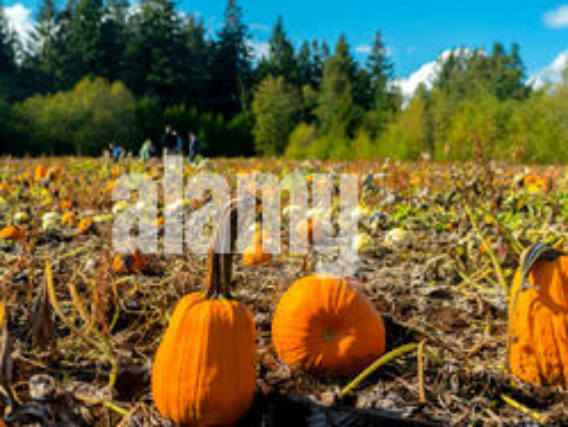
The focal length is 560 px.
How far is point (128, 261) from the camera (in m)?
3.066
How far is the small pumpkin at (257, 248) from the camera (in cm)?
332.2
